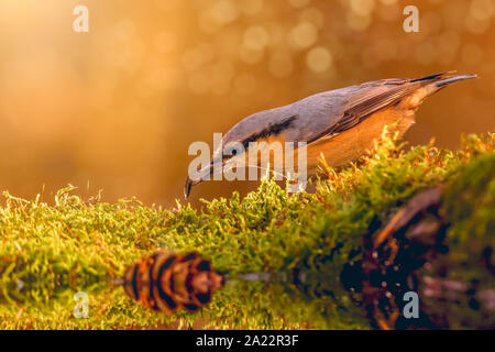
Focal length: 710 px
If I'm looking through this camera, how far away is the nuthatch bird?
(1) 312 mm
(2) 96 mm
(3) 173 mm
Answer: (1) 312 mm
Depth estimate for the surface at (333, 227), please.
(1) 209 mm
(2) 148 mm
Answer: (1) 209 mm
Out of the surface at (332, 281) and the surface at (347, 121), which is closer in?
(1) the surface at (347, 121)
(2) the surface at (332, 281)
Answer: (2) the surface at (332, 281)
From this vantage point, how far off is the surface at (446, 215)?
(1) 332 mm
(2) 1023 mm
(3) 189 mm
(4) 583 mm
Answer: (3) 189 mm
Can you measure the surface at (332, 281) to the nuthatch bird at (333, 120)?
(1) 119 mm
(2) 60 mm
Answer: (1) 119 mm
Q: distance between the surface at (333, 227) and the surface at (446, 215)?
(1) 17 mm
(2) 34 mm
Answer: (2) 34 mm
